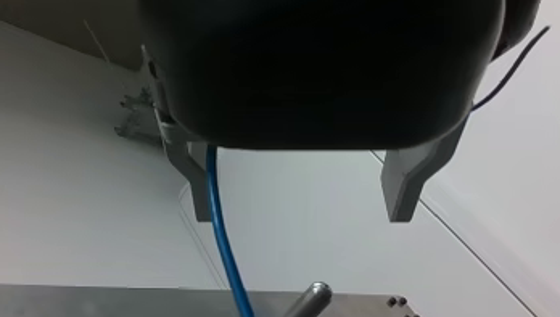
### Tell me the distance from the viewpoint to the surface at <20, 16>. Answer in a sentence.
Seen from the camera, the surface at <20, 16> lies at a depth of 2.18 metres.

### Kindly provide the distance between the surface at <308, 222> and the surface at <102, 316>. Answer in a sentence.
In the real scene, the surface at <308, 222> and the surface at <102, 316> are separated by 1.09 metres, point to point.

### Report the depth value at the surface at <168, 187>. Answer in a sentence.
In camera coordinates, the surface at <168, 187> has a depth of 1.88 metres.

